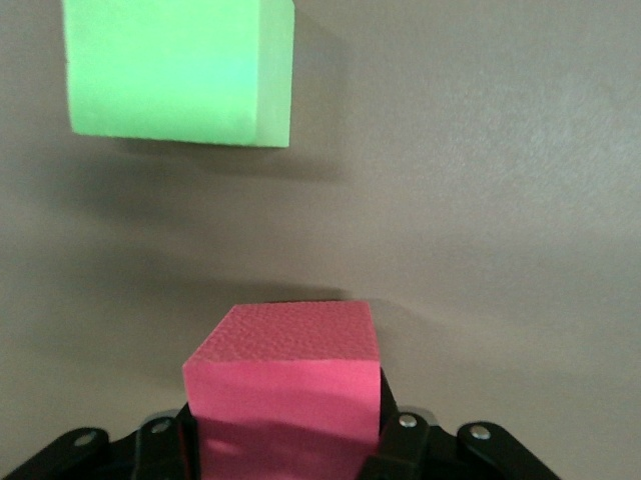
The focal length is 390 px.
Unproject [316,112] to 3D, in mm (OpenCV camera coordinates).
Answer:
(-3, -57, 171)

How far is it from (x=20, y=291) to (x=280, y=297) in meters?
0.136

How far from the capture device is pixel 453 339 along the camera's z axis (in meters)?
0.188

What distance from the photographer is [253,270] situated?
187mm

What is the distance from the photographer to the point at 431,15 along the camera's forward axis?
0.523ft

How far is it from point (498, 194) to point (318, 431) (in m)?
0.125

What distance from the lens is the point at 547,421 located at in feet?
0.634

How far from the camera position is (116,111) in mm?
109

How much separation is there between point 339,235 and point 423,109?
6.7cm

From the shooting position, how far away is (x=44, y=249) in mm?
192

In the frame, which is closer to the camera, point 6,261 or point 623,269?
point 623,269

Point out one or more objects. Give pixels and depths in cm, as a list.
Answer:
- green block (174,71): 10.4 cm
- red block (285,380): 11.0 cm

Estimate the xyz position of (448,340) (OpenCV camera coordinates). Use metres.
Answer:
(0.061, 0.048, 0.188)

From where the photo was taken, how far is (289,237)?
18.4 cm

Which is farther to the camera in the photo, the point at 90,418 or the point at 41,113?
the point at 90,418

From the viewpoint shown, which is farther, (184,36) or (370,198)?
(370,198)

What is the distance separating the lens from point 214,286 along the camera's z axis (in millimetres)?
189

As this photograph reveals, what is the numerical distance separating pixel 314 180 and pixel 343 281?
0.050 metres
